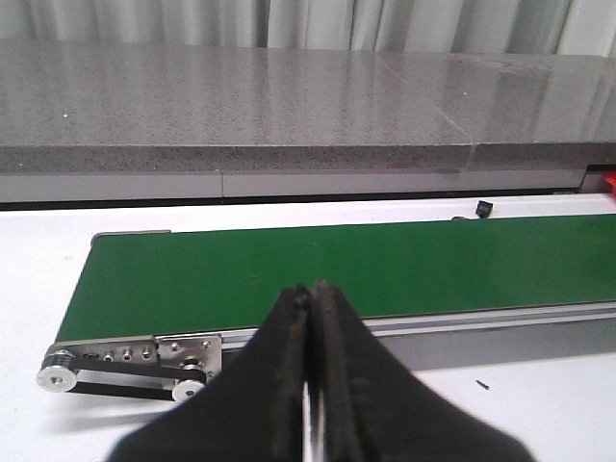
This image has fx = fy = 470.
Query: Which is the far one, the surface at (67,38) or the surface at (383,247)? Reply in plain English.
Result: Of the surface at (67,38) and the surface at (383,247), the one with the larger depth is the surface at (67,38).
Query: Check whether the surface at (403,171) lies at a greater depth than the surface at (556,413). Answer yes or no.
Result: Yes.
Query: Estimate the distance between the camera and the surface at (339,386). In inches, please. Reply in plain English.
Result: In this image, the depth of the surface at (339,386) is roughly 3.0 in.
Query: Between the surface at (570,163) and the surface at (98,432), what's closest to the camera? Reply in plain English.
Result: Between the surface at (570,163) and the surface at (98,432), the one closer to the camera is the surface at (98,432).
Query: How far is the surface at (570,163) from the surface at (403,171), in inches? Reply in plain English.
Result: The direct distance between the surface at (570,163) and the surface at (403,171) works out to 10.5 in.
